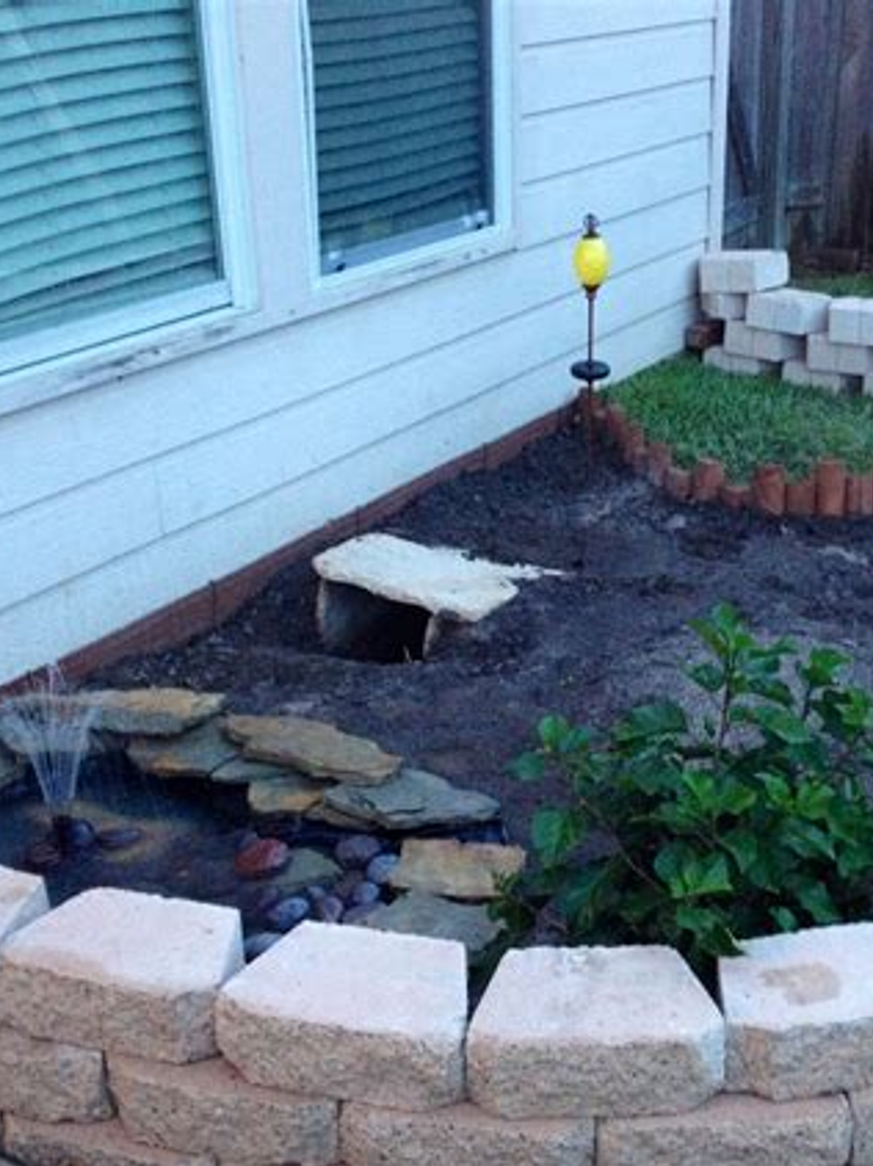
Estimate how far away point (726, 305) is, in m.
6.828
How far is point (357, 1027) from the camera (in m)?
2.355
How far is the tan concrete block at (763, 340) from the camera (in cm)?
676.0
